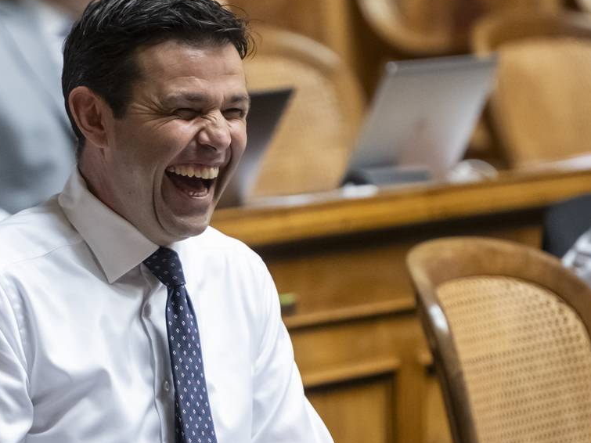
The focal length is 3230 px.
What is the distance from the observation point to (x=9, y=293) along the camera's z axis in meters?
3.79

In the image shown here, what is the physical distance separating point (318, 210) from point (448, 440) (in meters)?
0.59

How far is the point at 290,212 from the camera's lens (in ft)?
20.5

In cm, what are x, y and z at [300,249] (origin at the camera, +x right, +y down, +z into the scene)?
(1, 6, 641)

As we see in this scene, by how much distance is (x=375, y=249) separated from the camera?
6696 mm

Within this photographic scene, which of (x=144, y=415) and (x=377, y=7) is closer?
(x=144, y=415)

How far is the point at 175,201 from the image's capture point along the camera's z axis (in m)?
3.95

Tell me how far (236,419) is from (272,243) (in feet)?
7.08

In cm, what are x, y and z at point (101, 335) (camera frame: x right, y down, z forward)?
(-23, 14, 391)

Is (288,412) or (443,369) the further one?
(443,369)

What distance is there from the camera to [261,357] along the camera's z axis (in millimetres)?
4255

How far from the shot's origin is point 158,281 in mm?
4049

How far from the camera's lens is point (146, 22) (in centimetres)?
384

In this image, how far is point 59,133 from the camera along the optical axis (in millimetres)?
7820

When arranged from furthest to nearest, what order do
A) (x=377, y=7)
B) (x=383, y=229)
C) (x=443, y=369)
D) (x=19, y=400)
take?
(x=377, y=7)
(x=383, y=229)
(x=443, y=369)
(x=19, y=400)

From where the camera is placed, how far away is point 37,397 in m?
3.82

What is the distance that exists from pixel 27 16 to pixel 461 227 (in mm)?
1470

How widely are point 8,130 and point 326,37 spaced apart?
3597 millimetres

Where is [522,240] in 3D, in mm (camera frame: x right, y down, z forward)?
(516, 44, 7350)

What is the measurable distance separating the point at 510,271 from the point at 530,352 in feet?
0.54

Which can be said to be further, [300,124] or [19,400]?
[300,124]

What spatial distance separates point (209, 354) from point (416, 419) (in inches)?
98.8

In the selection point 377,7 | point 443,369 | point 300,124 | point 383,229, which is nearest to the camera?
point 443,369
